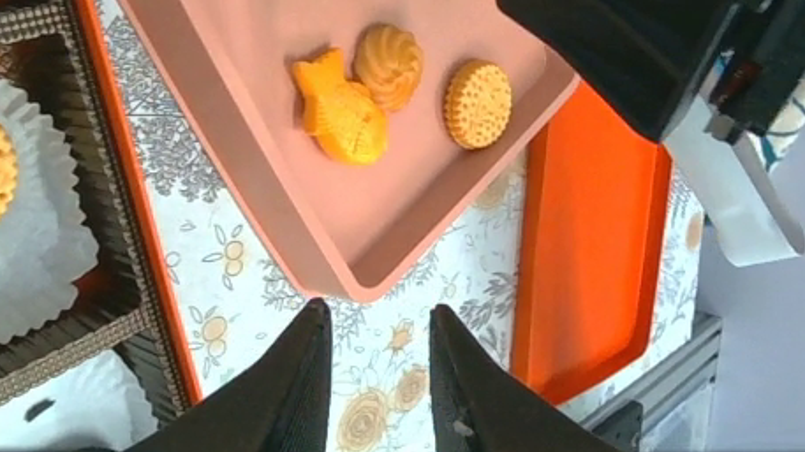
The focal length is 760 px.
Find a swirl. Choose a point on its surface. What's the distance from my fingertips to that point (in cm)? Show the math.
Where the fingertips would meet: pixel (382, 311), depth ≈ 14.9 cm
Swirl: pixel (386, 58), depth ≈ 35.3 cm
Ahead = object depth − fingertip depth = 35.3 − 14.9 = 20.4 cm
Right of the fingertips ≈ -0.1 cm
Down from the fingertips ≈ -9.2 cm
Total distance = √(ahead² + right² + down²) = √(20.4² + (-0.1)² + (-9.2)²) = 22.4 cm
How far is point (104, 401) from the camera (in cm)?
30.0
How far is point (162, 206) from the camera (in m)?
0.312
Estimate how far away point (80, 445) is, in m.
0.297
